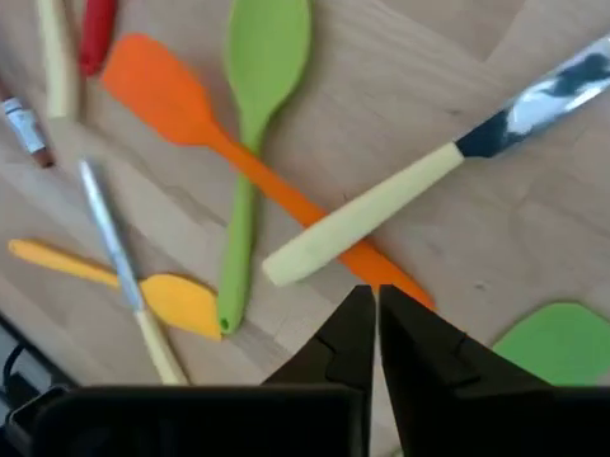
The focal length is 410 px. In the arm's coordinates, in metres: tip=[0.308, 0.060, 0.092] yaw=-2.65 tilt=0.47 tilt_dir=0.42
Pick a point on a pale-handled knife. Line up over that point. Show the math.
Pale-handled knife: at (458, 151)
Where the gripper would land: (448, 213)
Offset right in the image ≈ 0.004 m
Offset up in the image ≈ 0.029 m
Image right, in the arm's axes = (cos(yaw), sin(yaw)) = (cos(-2.65), sin(-2.65)) = (-0.882, -0.472)
Image up, in the arm's axes = (-sin(yaw), cos(yaw)) = (0.472, -0.882)
Move = offset right * image right + offset up * image up = 0.004 * (-0.882, -0.472) + 0.029 * (0.472, -0.882) = (0.010, -0.027) m
Goal = tip + move = (0.308, 0.060) + (0.010, -0.027) = (0.318, 0.033) m
Distance to move = sqrt(0.010^2 + (-0.027)^2) = 0.029 m
Already lined up (within 0.02 m)? 0.029 >= 0.02, so no
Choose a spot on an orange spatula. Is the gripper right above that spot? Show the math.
Orange spatula: at (198, 108)
Where the gripper would land: (448, 213)
Offset right in the image ≈ -0.117 m
Offset up in the image ≈ 0.044 m
Image right, in the arm's axes = (cos(yaw), sin(yaw)) = (cos(-2.65), sin(-2.65)) = (-0.882, -0.472)
Image up, in the arm's axes = (-sin(yaw), cos(yaw)) = (0.472, -0.882)
Move = offset right * image right + offset up * image up = -0.117 * (-0.882, -0.472) + 0.044 * (0.472, -0.882) = (0.124, 0.016) m
Goal = tip + move = (0.308, 0.060) + (0.124, 0.016) = (0.432, 0.076) m
Distance to move = sqrt(0.124^2 + 0.016^2) = 0.125 m
Lined up (within 0.02 m)? 0.125 >= 0.02, so no
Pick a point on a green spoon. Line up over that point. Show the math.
Green spoon: at (257, 114)
Where the gripper would land: (448, 213)
Offset right in the image ≈ -0.091 m
Offset up in the image ≈ 0.042 m
Image right, in the arm's axes = (cos(yaw), sin(yaw)) = (cos(-2.65), sin(-2.65)) = (-0.882, -0.472)
Image up, in the arm's axes = (-sin(yaw), cos(yaw)) = (0.472, -0.882)
Move = offset right * image right + offset up * image up = -0.091 * (-0.882, -0.472) + 0.042 * (0.472, -0.882) = (0.100, 0.006) m
Goal = tip + move = (0.308, 0.060) + (0.100, 0.006) = (0.408, 0.066) m
Distance to move = sqrt(0.100^2 + 0.006^2) = 0.100 m
Already lined up (within 0.02 m)? 0.100 >= 0.02, so no
